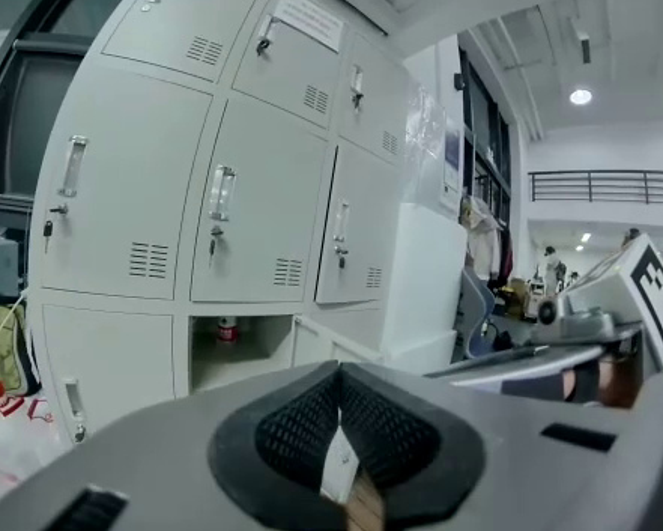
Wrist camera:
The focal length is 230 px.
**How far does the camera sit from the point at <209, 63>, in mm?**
345

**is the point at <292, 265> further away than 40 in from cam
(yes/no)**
no

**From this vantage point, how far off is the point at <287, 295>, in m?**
0.537

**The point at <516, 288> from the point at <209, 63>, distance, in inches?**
219.3

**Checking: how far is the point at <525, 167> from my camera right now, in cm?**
499.5

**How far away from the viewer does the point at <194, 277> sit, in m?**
0.405

